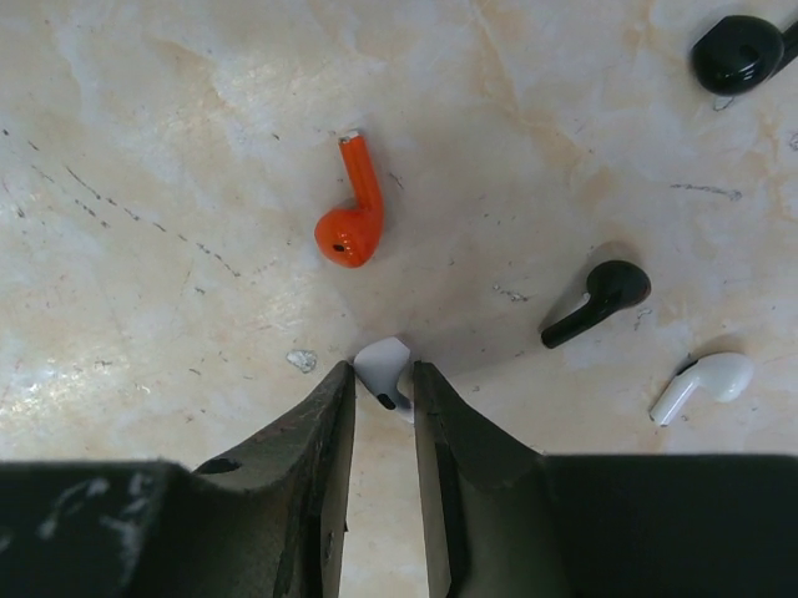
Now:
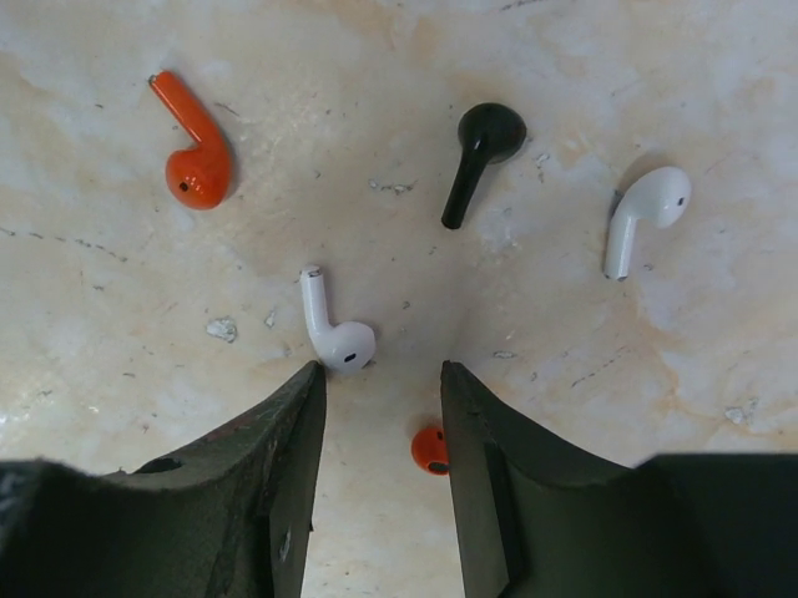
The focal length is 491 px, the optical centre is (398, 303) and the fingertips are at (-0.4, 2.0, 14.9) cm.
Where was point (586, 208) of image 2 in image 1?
[660, 360]
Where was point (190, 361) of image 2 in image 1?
[258, 377]
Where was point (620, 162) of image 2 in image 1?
[703, 334]
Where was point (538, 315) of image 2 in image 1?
[579, 427]
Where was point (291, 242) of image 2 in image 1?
[400, 309]
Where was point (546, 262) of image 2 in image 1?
[607, 390]
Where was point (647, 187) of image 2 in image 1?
[720, 366]
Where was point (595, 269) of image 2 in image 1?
[642, 407]
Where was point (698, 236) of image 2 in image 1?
[736, 407]
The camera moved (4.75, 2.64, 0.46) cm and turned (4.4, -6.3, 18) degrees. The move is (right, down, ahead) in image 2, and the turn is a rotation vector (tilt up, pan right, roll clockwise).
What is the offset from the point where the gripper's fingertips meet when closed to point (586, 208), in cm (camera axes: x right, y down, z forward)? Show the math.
Match in image 1: (660, 360)
Lens distortion: small
Without the rotation = (660, 360) rotated by (-4.4, 6.3, -18) degrees = (746, 304)
Parallax in x = 746 − 586 = 160 px
Pixels from centre = 746 − 398 = 348 px
Depth = (focal length × move right − pixels from centre × move ahead) ÷ parallax = (491 × 4.75 − 348 × 0.46) ÷ 160 = (2332.25 − 160.08) ÷ 160 = 2172.17 ÷ 160 = 13.6 cm
Right of the camera = (x − centre x) × depth ÷ focal length = (586 − 398) × 13.6 ÷ 491 = 5.2 cm
Down from the camera = (y − centre y) × depth ÷ focal length = (208 − 303) × 13.6 ÷ 491 = -2.6 cm
Offset = (right, down, depth) − fingertips = (5.2, -2.6, 13.6) − (-0.4, 2.0, 14.9) = (5.6, -4.6, -1.3) cm
Between the fingers? no
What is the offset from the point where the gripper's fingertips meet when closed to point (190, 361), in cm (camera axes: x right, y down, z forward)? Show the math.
Match in image 1: (258, 377)
Lens distortion: small
Without the rotation = (258, 377) rotated by (-4.4, 6.3, -18) degrees = (347, 445)
Parallax in x = 347 − 190 = 157 px
Pixels from centre = 347 − 398 = -51 px
Depth = (focal length × move right − pixels from centre × move ahead) ÷ parallax = (491 × 4.75 − (-51) × 0.46) ÷ 157 = (2332.25 − (-23.46)) ÷ 157 = 2355.71 ÷ 157 = 15.0 cm
Right of the camera = (x − centre x) × depth ÷ focal length = (190 − 398) × 15.0 ÷ 491 = -6.4 cm
Down from the camera = (y − centre y) × depth ÷ focal length = (361 − 303) × 15.0 ÷ 491 = 1.8 cm
Offset = (right, down, depth) − fingertips = (-6.4, 1.8, 15.0) − (-0.4, 2.0, 14.9) = (-6.0, -0.2, 0.1) cm
Between the fingers? no
